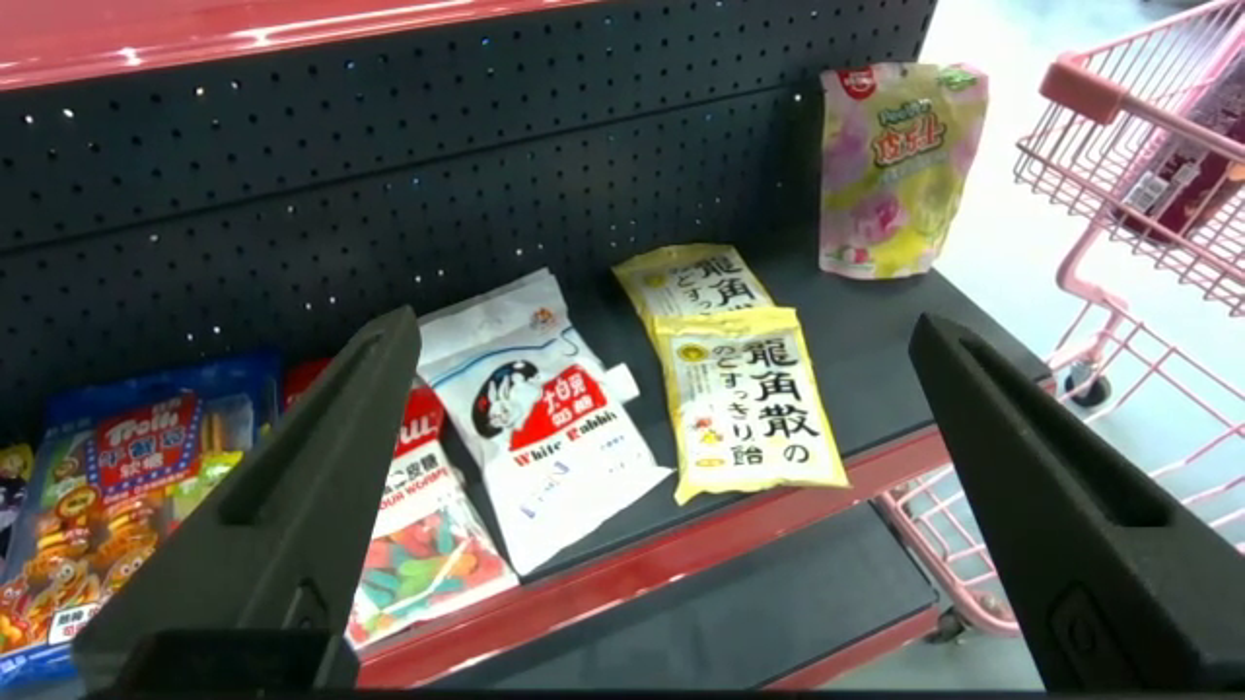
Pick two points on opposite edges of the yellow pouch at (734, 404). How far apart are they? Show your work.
Real span: about 12.1 cm
Edges: (672, 412), (817, 394)
Apparent span = sqrt((817 - 672)^2 + (412 - 394)^2) = 146 px
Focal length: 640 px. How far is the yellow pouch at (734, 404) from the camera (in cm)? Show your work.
Distance from the camera = focal length * real span / apparent span = 640 * 12.1 / 146 = 53.0 cm
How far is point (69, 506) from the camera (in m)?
0.456
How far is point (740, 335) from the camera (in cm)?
57.7
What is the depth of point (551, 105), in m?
0.524
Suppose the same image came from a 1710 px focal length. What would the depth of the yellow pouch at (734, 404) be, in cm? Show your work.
Distance from the camera = focal length * real span / apparent span = 1710 * 12.1 / 146 = 141.7 cm
